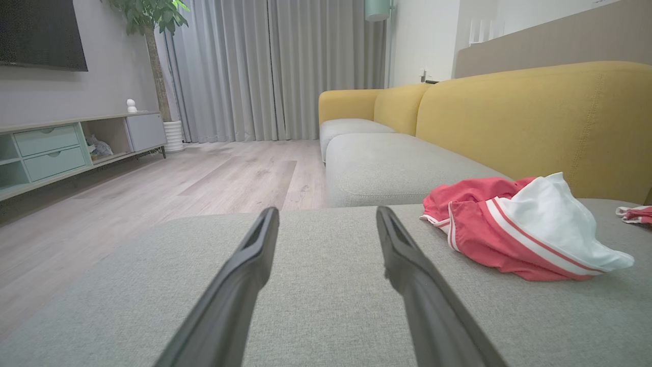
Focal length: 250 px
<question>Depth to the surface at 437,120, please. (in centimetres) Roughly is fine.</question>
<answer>roughly 136 centimetres</answer>
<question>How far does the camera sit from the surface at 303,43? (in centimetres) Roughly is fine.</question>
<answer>roughly 329 centimetres</answer>
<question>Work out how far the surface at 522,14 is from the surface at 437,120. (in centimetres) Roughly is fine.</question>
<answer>roughly 85 centimetres</answer>
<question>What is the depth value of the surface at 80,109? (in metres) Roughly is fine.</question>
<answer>roughly 2.02 metres</answer>
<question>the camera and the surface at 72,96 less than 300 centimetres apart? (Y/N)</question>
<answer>Y</answer>
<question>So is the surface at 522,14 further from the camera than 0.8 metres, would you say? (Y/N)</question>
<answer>Y</answer>
